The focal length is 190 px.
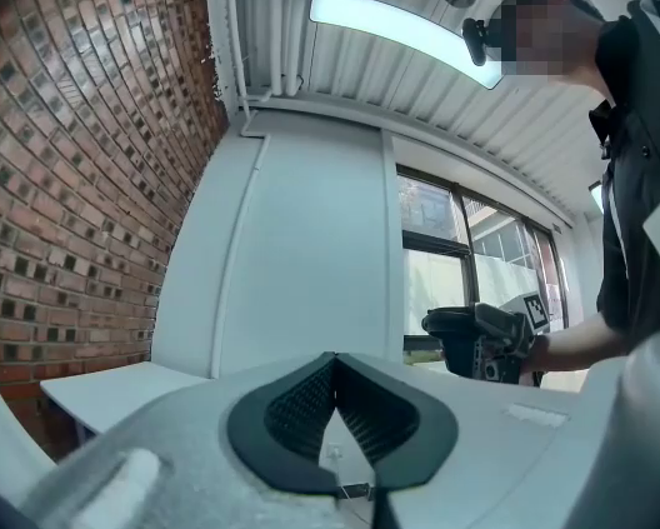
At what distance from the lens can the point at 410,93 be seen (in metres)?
1.22

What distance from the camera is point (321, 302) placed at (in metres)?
0.97

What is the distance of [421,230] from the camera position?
1596mm

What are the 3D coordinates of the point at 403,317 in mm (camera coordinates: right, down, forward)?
(412, 298, 1010)

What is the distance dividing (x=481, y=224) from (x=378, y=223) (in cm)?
157.7

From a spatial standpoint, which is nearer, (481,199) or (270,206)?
(270,206)

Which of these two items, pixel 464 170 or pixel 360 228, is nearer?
pixel 360 228

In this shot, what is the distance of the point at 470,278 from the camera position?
4.928ft

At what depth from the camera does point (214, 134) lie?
1.05 m

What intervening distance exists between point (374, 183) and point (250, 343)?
1257mm

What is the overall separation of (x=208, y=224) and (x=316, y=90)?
1451mm

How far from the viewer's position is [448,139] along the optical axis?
1450 millimetres

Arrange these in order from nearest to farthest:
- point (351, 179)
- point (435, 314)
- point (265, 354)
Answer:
point (435, 314) → point (265, 354) → point (351, 179)

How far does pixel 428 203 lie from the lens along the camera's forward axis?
1711 millimetres

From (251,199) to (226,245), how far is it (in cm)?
32.2

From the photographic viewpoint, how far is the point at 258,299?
922mm

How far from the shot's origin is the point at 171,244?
0.89 metres

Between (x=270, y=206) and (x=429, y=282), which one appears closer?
(x=270, y=206)

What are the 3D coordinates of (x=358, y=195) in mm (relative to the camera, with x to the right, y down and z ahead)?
(185, -455, 1197)

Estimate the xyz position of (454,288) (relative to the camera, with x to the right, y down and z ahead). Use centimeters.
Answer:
(112.3, 21.9, 152.4)

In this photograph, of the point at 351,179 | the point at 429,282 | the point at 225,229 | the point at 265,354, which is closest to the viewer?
the point at 265,354

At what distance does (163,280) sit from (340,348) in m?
1.03

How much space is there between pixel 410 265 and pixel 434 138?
4.011ft
